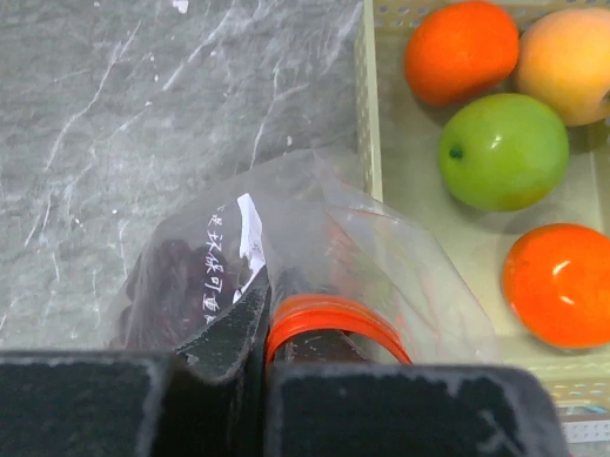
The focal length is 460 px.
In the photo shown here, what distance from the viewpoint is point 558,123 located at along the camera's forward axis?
0.29 meters

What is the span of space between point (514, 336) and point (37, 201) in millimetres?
362

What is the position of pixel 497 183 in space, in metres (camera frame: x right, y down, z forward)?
(0.124, -0.029, 0.295)

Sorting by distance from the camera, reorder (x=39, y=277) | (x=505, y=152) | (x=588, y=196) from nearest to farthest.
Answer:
1. (x=505, y=152)
2. (x=39, y=277)
3. (x=588, y=196)

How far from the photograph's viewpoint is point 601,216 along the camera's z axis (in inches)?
14.12

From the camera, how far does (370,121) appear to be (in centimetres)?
26.7

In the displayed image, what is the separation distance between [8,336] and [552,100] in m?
0.41

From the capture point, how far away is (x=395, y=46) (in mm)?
360

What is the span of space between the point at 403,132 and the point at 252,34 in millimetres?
139

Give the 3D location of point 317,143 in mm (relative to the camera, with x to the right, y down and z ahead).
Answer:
(10, -64, 348)

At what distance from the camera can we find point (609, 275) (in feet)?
0.99

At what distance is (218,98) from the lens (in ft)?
1.13

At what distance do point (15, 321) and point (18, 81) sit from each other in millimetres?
174

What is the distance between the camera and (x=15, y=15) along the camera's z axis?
33.7 centimetres

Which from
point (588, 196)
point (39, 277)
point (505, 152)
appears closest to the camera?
point (505, 152)

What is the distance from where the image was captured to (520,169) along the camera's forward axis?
28.8 cm

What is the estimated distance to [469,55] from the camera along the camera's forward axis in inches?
11.63

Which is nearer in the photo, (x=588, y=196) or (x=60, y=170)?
(x=60, y=170)

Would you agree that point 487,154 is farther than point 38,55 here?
No

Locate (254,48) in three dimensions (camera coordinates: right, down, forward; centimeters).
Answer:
(-3.9, -13.9, 35.1)

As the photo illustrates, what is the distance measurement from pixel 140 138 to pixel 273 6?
146mm

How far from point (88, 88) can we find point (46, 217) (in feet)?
0.33
